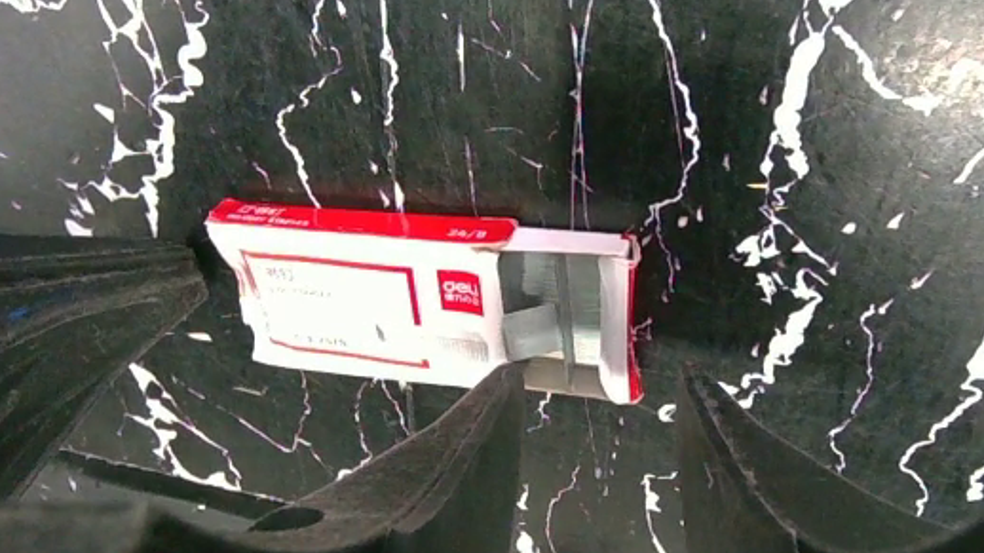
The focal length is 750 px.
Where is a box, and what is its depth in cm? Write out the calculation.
Location: (373, 295)
Endpoints: (238, 279), (631, 317)
Size in the image = √((631 − 238)² + (317 − 279)²) = 395 px
Physical size ≈ 8.7 cm
Distance = focal length × physical size / size in the image = 750 × 8.7 / 395 = 16.5 cm
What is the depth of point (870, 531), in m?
0.071
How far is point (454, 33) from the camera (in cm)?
13.6
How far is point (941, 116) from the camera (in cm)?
12.7
